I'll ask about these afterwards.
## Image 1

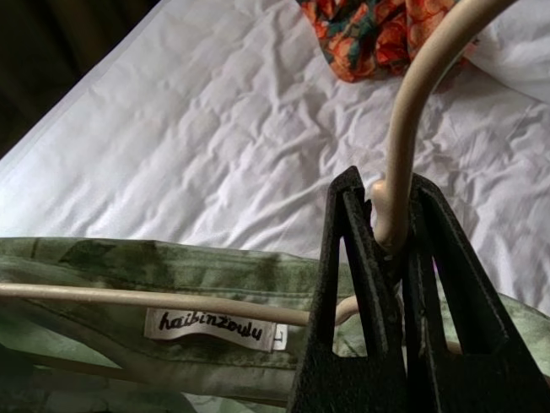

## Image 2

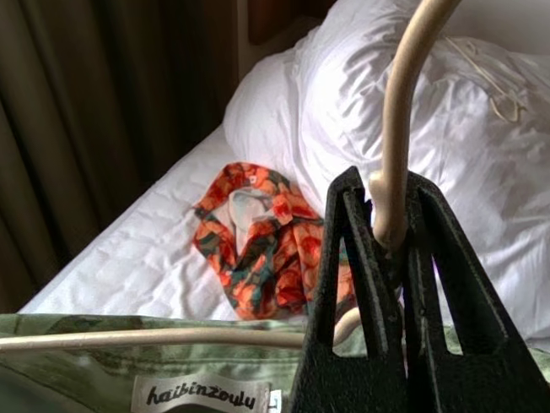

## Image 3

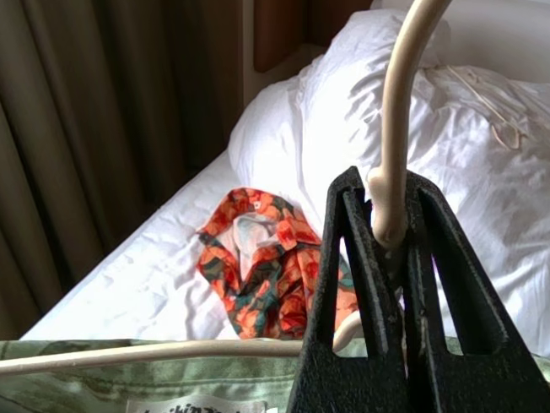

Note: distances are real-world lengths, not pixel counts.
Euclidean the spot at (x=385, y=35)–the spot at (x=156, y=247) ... 66 cm
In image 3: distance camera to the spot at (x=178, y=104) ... 221 cm
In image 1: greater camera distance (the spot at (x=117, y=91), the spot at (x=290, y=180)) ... the spot at (x=117, y=91)
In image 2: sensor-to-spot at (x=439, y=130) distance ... 92 cm
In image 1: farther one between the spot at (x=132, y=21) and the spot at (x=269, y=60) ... the spot at (x=132, y=21)
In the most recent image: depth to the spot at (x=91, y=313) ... 109 cm
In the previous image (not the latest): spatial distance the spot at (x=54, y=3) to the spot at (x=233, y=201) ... 96 cm
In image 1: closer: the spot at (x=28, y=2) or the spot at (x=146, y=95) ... the spot at (x=146, y=95)
